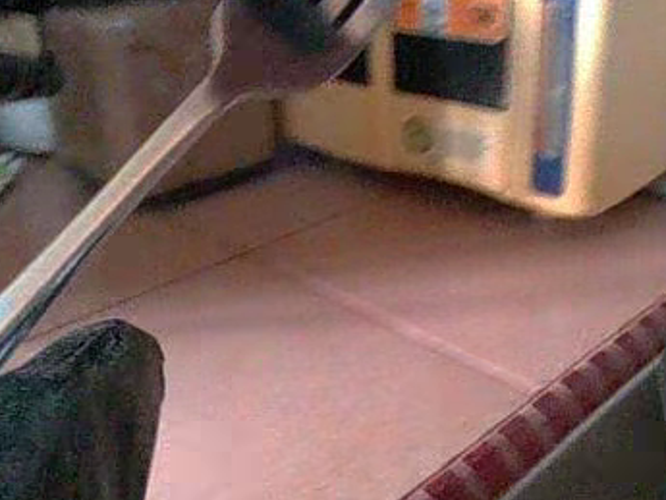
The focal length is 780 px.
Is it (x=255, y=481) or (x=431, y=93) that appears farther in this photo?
(x=431, y=93)

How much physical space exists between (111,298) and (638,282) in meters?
0.24

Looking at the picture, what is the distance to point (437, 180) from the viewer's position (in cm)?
46.6

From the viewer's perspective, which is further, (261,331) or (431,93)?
(431,93)

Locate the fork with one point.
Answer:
(114, 184)

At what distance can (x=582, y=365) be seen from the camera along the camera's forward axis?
287 millimetres

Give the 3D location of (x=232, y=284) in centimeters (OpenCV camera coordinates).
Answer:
(-4.7, 1.7, 36.9)

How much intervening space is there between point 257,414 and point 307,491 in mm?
45

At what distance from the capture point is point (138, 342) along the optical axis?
0.301 ft

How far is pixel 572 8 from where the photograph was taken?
12.82 inches

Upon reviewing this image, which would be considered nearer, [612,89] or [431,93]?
[612,89]

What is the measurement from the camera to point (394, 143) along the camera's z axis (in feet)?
1.39

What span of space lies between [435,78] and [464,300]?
117 millimetres

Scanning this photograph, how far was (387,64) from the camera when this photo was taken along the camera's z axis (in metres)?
0.41

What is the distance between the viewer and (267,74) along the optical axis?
0.12m

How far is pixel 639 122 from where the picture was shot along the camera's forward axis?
0.35 metres

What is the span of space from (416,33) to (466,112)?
0.05 metres

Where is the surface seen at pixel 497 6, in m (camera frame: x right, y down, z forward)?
(0.073, -0.108, 0.351)
